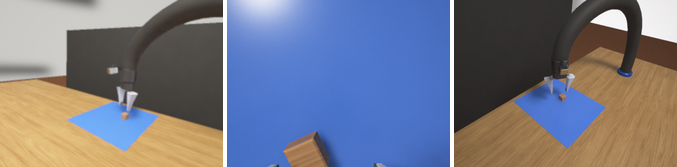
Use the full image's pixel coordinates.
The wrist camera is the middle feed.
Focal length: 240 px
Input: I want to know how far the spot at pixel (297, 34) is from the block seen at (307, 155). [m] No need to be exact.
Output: 0.09 m.
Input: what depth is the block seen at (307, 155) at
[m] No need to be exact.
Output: 0.16 m.
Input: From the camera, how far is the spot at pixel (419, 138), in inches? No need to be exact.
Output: 7 in.
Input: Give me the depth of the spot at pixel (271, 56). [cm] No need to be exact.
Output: 19 cm.
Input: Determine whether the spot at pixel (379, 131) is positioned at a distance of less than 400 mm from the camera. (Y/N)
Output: Y.
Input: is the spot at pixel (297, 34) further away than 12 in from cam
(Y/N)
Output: N.
